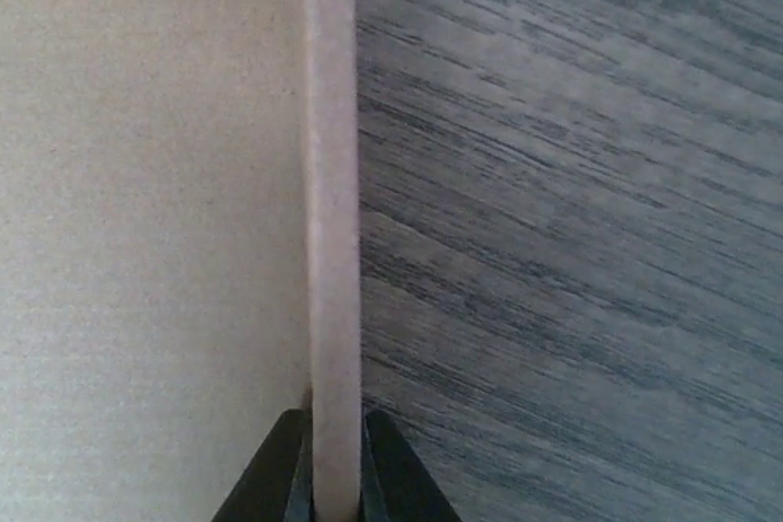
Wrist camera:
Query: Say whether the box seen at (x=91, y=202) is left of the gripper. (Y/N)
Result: Y
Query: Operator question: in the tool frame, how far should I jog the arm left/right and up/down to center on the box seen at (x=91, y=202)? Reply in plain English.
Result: To line the gripper up with the box seen at (x=91, y=202) in its own frame, it should move 38 mm to the left and 35 mm up.
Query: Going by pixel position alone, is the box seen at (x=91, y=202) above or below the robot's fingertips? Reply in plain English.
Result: The box seen at (x=91, y=202) appears above the robot's fingertips in the photo.
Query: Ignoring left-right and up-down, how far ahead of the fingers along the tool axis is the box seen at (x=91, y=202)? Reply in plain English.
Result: The box seen at (x=91, y=202) lies ahead of the gripper tips, along the gripper axis, by 16 mm.
